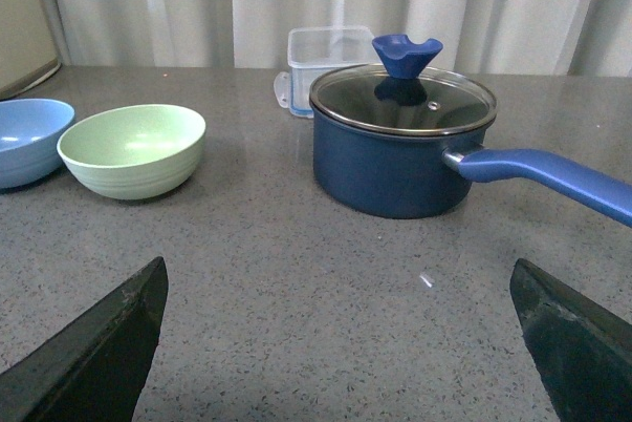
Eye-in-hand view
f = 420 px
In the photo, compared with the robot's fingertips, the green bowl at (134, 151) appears higher.
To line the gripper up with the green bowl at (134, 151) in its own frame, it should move 7.3 inches left and 5.3 inches down.
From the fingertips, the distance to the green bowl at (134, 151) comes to 15.8 inches.
